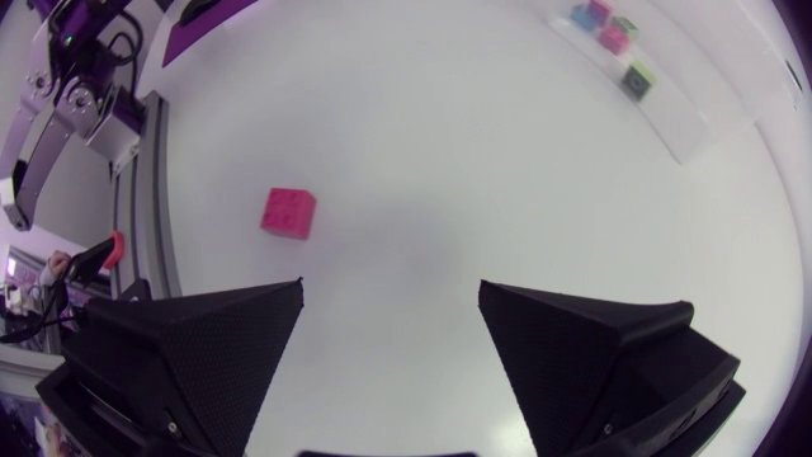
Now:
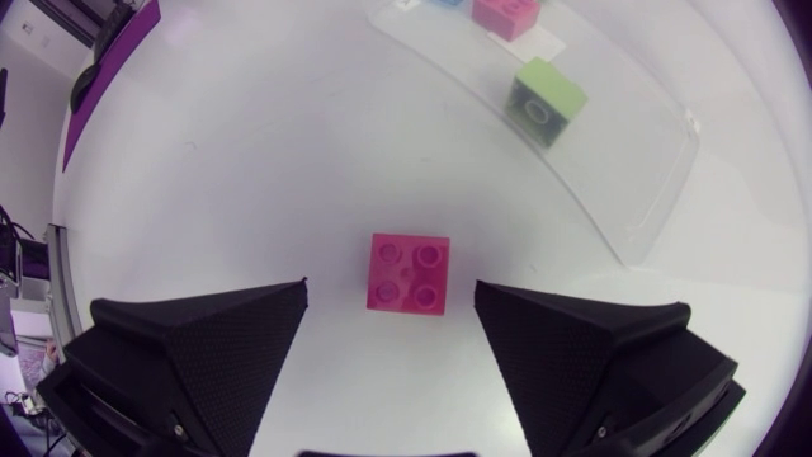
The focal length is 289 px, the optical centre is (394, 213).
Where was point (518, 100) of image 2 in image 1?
[627, 77]
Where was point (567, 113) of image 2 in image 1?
[650, 82]
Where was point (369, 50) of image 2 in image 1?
[551, 37]
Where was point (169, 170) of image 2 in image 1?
[401, 53]
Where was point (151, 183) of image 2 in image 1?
[374, 58]
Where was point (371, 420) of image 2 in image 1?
[583, 216]
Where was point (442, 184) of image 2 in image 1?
[599, 103]
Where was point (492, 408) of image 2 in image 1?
[639, 216]
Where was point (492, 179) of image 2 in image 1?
[619, 108]
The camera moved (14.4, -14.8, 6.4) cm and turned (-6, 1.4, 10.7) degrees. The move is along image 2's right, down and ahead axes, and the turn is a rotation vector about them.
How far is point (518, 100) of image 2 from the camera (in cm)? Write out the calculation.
Same point in image 1: (627, 77)
Lens distortion: too large to triangulate
Depth by eye ≈ 11.9 cm
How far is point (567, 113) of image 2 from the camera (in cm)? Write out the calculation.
Same point in image 1: (650, 82)
Lens distortion: too large to triangulate
Depth by eye ≈ 9.8 cm
